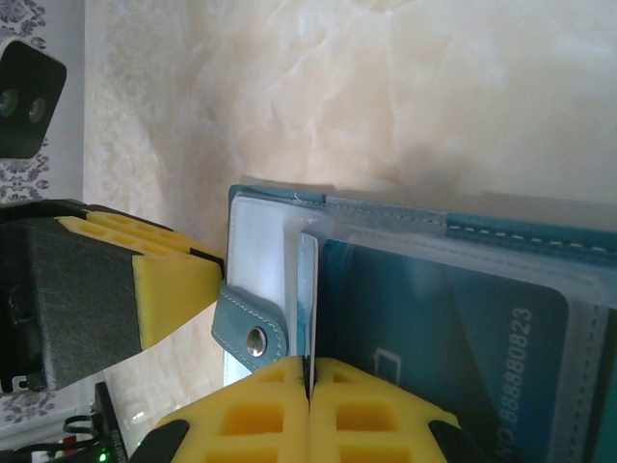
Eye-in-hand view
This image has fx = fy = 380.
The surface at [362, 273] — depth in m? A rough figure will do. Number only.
0.09
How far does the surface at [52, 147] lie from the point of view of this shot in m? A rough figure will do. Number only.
0.49
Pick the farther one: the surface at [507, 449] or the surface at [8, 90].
surface at [8, 90]
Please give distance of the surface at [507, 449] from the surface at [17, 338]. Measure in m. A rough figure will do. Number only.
0.16
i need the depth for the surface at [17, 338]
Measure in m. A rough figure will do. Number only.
0.13
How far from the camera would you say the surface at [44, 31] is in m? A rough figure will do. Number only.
0.44
